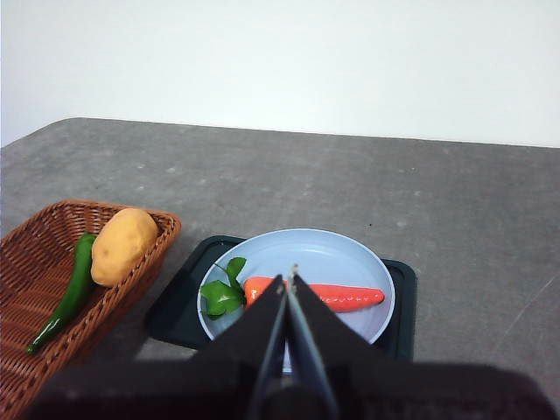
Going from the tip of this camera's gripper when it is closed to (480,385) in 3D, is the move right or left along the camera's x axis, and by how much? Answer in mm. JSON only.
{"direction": "right", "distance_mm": 25}

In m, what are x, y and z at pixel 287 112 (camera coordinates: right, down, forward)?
(0.001, -0.195, 0.797)

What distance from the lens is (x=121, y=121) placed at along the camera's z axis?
93.2 cm

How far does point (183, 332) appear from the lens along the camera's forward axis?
15.65 inches

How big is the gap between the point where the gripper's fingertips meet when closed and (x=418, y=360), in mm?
286

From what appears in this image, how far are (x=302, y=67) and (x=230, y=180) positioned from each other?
0.26m

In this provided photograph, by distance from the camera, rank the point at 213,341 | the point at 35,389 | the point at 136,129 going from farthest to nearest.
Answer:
1. the point at 136,129
2. the point at 35,389
3. the point at 213,341

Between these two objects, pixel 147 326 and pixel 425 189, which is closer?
pixel 147 326

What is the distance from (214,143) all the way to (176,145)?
0.08 m

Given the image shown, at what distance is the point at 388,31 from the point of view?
2.163ft

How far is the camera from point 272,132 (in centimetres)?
81.5

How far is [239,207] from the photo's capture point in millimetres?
588

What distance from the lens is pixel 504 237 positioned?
19.31 inches

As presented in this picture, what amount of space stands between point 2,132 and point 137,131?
491 mm

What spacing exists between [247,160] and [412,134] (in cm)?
31.4

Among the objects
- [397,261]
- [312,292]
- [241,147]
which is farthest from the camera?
[241,147]

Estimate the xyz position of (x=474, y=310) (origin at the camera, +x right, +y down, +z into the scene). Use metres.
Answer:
(0.190, 0.103, 0.403)

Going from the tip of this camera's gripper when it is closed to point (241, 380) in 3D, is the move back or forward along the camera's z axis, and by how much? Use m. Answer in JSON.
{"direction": "back", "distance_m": 0.060}

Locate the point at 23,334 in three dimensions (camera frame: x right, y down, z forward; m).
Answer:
(-0.270, 0.129, 0.404)

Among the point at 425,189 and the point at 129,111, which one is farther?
the point at 129,111

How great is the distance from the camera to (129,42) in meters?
0.82

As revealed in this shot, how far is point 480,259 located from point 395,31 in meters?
0.40

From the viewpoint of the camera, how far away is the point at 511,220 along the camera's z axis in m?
0.52

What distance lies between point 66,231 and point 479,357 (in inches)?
19.33

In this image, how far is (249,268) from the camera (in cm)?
45.3

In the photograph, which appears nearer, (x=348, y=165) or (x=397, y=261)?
(x=397, y=261)

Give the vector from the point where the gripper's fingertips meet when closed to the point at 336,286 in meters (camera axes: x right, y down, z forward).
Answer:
(0.048, 0.048, 0.271)
